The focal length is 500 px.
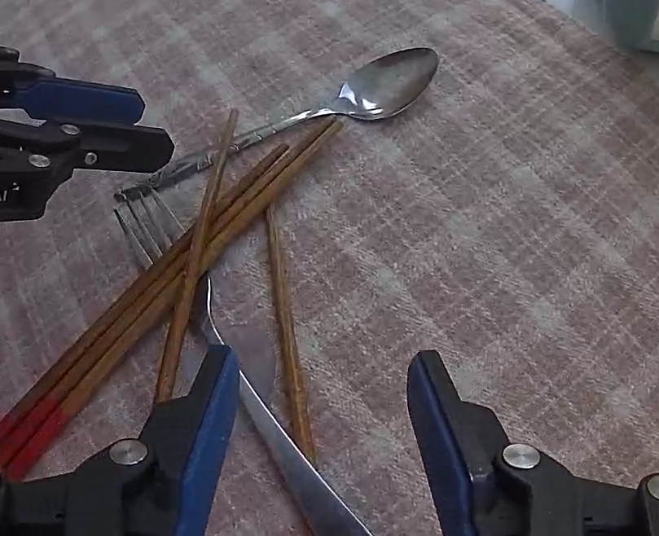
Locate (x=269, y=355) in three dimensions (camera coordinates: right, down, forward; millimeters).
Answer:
(-23, 33, 188)

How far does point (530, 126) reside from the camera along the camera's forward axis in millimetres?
212

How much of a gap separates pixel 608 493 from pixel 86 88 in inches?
8.60

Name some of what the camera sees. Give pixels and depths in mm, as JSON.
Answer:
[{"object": "spoon", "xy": [354, 98], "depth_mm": 226}, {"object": "checked cloth", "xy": [558, 232], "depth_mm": 192}, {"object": "fork", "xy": [305, 464], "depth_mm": 169}]

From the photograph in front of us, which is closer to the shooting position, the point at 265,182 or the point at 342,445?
the point at 342,445

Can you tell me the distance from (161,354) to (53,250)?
3.23 inches

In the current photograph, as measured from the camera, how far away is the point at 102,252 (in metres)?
0.213

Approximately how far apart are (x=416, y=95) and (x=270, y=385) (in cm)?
14.4

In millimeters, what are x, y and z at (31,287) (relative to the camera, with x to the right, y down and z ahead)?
(-143, 12, 210)

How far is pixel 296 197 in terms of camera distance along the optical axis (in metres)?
0.211

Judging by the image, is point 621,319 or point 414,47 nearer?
point 621,319

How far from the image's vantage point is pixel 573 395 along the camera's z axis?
0.550 ft

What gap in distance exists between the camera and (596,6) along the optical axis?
24.1 cm

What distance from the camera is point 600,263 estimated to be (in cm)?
18.4

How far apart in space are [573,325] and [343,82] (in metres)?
0.153

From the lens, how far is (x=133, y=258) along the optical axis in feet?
0.689

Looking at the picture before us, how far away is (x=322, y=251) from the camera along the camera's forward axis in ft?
0.660
